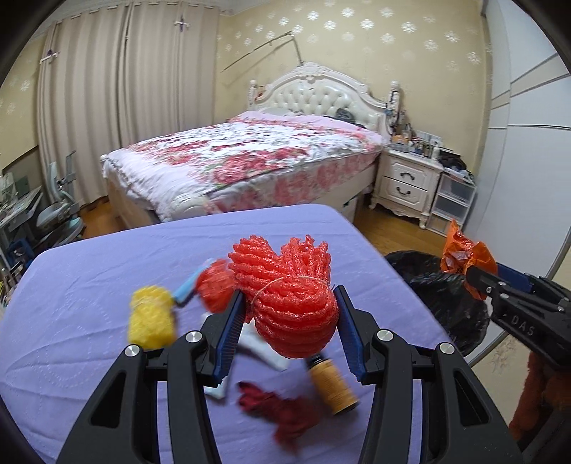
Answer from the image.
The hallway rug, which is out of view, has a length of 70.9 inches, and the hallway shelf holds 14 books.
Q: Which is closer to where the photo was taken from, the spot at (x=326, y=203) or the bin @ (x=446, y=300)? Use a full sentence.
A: The nearer to the camera, of the spot at (x=326, y=203) and the bin @ (x=446, y=300), is the bin @ (x=446, y=300).
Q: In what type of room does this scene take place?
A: The scene takes place in a bedroom.
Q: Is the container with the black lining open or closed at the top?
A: Open at the top
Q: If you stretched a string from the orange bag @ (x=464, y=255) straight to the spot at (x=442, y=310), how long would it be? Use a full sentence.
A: Taking depth into account, the orange bag @ (x=464, y=255) and the spot at (x=442, y=310) are 33.5 centimetres apart.
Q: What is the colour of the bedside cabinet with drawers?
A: White
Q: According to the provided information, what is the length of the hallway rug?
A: 70.9 inches
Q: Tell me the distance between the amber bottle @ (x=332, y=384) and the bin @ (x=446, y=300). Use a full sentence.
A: The vector from the amber bottle @ (x=332, y=384) to the bin @ (x=446, y=300) has a length of 40.1 centimetres.
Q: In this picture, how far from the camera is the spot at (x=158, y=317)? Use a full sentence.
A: In this image, the depth of the spot at (x=158, y=317) is roughly 17.2 centimetres.
